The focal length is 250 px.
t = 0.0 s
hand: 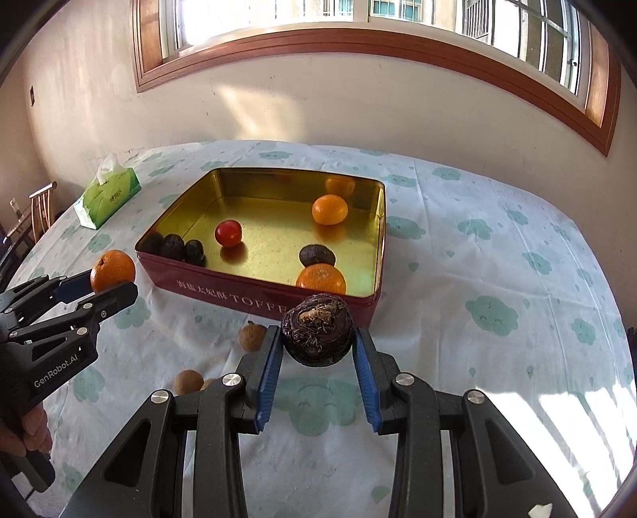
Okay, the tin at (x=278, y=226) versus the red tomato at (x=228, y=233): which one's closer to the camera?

the red tomato

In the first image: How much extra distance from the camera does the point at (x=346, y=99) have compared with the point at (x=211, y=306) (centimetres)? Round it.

approximately 27 centimetres

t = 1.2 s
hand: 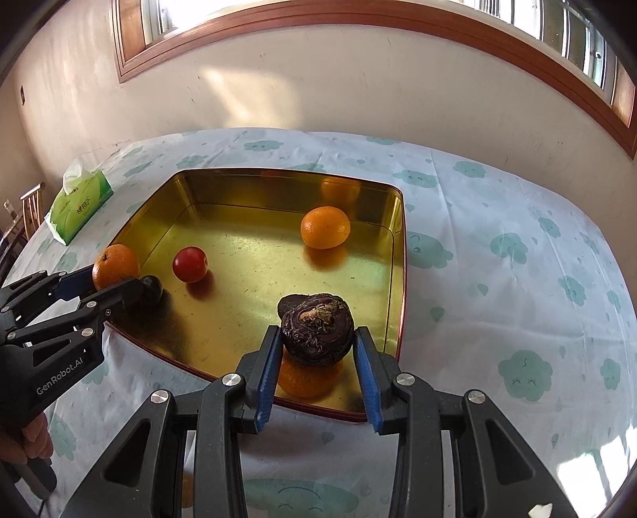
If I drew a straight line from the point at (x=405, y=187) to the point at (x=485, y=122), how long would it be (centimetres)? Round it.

approximately 32 centimetres

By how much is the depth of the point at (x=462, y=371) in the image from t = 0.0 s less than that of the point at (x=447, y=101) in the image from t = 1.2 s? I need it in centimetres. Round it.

18 centimetres

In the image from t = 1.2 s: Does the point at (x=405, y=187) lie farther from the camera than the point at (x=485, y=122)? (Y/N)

N

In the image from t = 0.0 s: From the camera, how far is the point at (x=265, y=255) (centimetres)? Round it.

approximately 25 centimetres

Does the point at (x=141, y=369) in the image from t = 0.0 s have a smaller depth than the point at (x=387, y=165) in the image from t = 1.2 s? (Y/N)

Y

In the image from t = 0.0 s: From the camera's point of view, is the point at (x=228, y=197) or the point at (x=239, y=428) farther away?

the point at (x=228, y=197)

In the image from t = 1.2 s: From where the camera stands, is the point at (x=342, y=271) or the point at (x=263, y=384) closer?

the point at (x=263, y=384)

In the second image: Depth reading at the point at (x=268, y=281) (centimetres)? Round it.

approximately 19 centimetres

